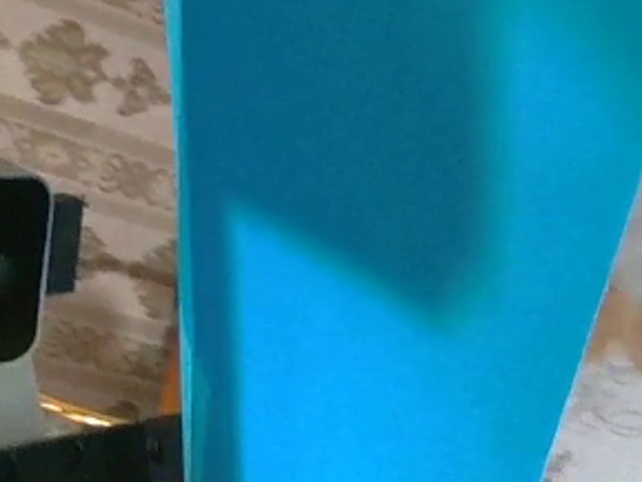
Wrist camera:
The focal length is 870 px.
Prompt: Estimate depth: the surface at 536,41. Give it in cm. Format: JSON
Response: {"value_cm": 10.2}

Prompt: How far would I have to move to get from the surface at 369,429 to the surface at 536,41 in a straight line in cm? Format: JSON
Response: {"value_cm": 5.5}

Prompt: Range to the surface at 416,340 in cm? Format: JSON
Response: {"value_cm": 11.8}

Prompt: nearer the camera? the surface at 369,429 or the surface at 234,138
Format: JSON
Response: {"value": "surface at 234,138"}

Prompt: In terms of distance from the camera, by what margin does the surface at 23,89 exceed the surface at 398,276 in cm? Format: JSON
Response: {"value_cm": 53.7}

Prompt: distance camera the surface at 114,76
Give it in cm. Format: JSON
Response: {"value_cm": 67.8}

